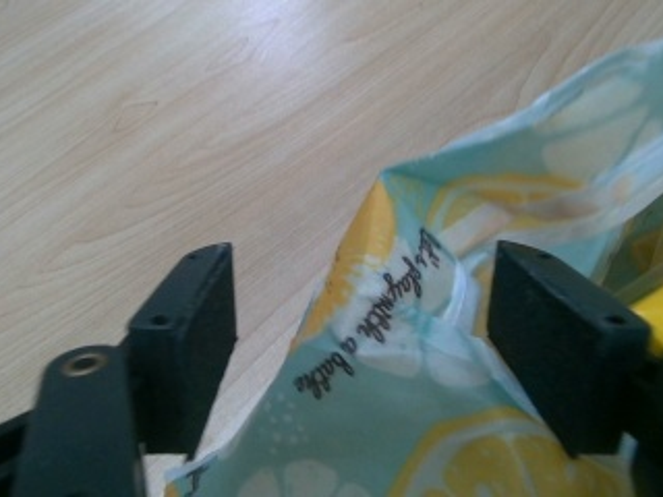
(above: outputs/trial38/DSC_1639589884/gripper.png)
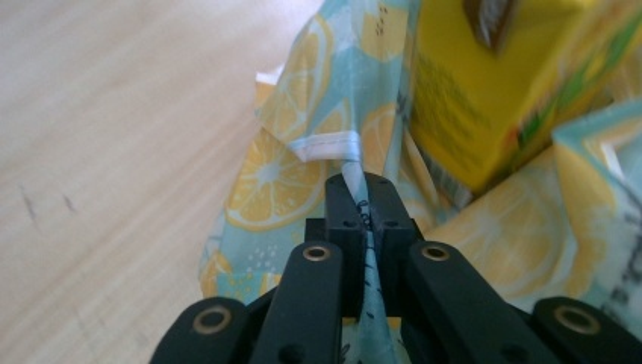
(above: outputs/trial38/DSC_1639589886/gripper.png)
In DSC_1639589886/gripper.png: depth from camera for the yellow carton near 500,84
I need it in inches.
3.5
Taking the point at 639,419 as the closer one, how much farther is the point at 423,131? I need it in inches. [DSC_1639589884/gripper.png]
7.3
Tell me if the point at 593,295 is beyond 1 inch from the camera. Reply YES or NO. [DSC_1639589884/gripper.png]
YES.
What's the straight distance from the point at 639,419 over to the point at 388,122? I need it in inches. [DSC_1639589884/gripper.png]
8.4
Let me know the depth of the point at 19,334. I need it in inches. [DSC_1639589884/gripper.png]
8.2
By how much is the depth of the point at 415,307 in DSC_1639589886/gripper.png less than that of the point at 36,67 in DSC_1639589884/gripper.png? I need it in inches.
8.7
